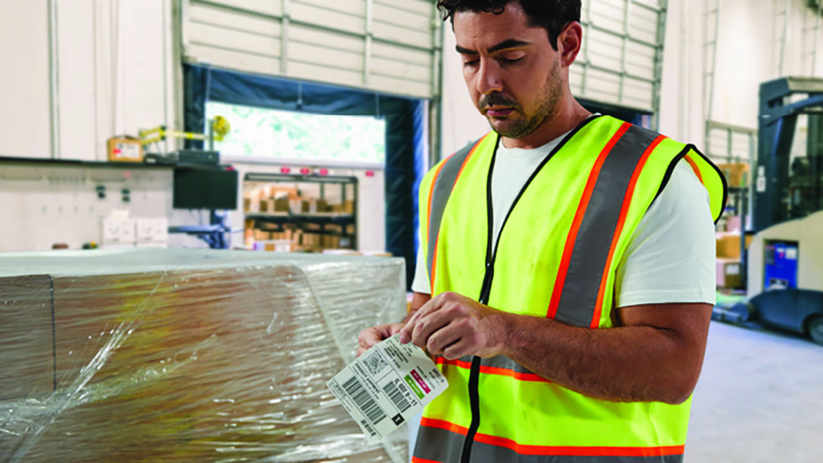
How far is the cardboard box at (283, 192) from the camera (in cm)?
659.0
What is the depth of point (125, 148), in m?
4.21
